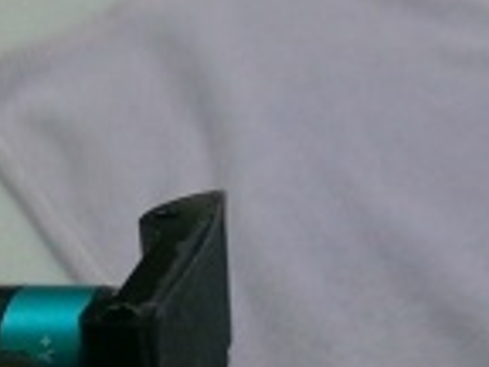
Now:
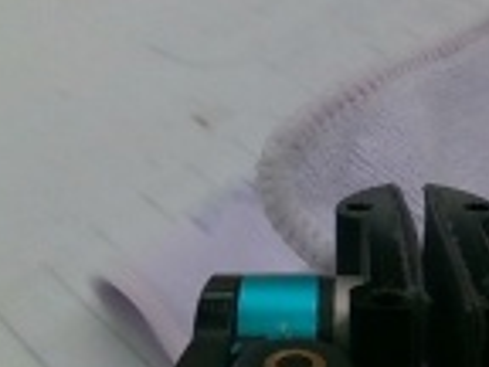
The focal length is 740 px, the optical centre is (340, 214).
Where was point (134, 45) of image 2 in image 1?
[376, 204]
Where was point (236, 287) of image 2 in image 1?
on the gripper
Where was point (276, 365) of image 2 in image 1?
on the gripper
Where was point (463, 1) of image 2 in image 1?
out of view
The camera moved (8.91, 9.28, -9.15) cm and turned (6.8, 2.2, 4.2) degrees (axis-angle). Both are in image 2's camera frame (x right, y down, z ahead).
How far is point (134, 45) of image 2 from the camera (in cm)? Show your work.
In image 1: (376, 204)
Lens distortion: small
Without the rotation = (376, 204) rotated by (-6.8, -2.2, -4.2) degrees = (350, 290)
Disparity in y = 290 - 45 = 245 px
Pixels from centre = 290 - 214 = 76 px
Depth = (focal length · move down - pixels from centre · move ahead) / disparity = (740 · 9.28 - 76 · (-9.15)) / 245 = (6867.2 - (-695.4)) / 245 = 7562.6 / 245 = 30.9 cm
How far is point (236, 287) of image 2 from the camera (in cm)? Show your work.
In image 1: it moves with the camera, so can't triangulate
Depth by eye ≈ 8.9 cm
